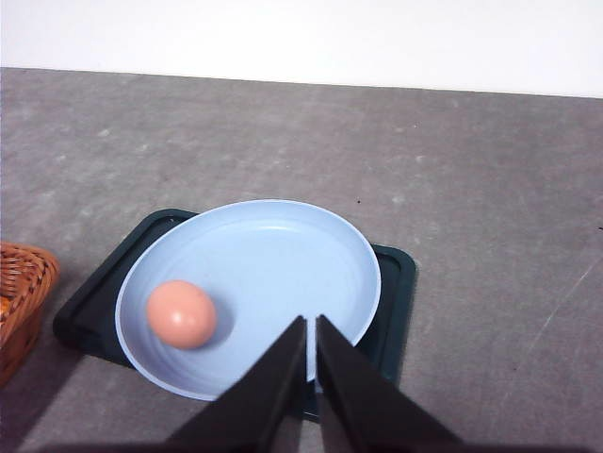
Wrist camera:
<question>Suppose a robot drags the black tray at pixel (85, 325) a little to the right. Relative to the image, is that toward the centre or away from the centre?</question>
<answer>toward the centre</answer>
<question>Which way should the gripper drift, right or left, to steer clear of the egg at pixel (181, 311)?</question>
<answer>right</answer>
